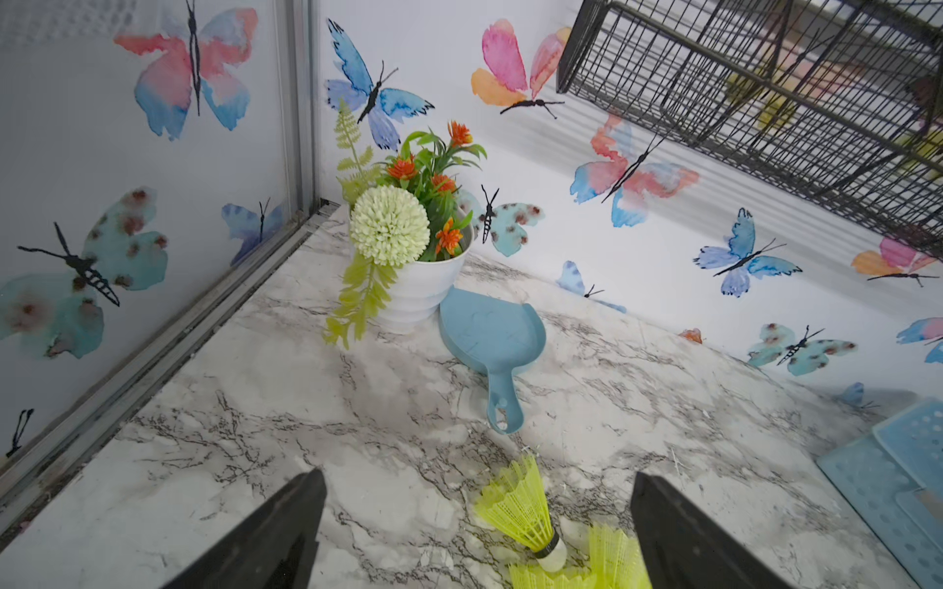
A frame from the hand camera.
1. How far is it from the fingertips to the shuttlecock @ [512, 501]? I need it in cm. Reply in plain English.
My estimate: 19.4 cm.
